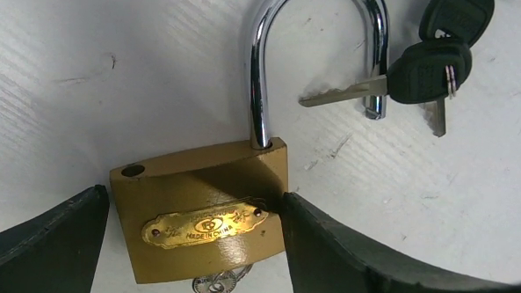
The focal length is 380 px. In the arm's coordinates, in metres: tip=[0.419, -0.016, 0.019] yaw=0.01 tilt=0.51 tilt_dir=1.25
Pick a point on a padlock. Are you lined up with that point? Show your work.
Padlock: pixel (198, 195)
Where the gripper would land: (192, 197)
Offset right in the picture ≈ 0.002 m
Offset up in the picture ≈ 0.005 m
Picture right, in the arm's axes = (cos(yaw), sin(yaw)) = (cos(0.01), sin(0.01)) = (1.000, 0.010)
Picture up, in the arm's axes = (-sin(yaw), cos(yaw)) = (-0.010, 1.000)
Move = offset right · picture right + offset up · picture up = 0.002 · (1.000, 0.010) + 0.005 · (-0.010, 1.000) = (0.002, 0.005) m
Target = tip + move = (0.419, -0.016) + (0.002, 0.005) = (0.421, -0.011) m
Length of the move = √(0.002² + 0.005²) = 0.005 m
Lined up (within 0.02 m)? 0.005 < 0.02, so yes
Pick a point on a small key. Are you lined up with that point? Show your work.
Small key: pixel (430, 70)
Where the gripper would land: (192, 197)
Offset right in the picture ≈ 0.081 m
Offset up in the picture ≈ 0.050 m
Picture right, in the arm's axes = (cos(yaw), sin(yaw)) = (cos(0.01), sin(0.01)) = (1.000, 0.010)
Picture up, in the arm's axes = (-sin(yaw), cos(yaw)) = (-0.010, 1.000)
Move = offset right · picture right + offset up · picture up = 0.081 · (1.000, 0.010) + 0.050 · (-0.010, 1.000) = (0.081, 0.051) m
Target = tip + move = (0.419, -0.016) + (0.081, 0.051) = (0.500, 0.035) m
Length of the move = √(0.081² + 0.051²) = 0.096 m
Lined up (within 0.02 m)? 0.096 ≥ 0.02, so no
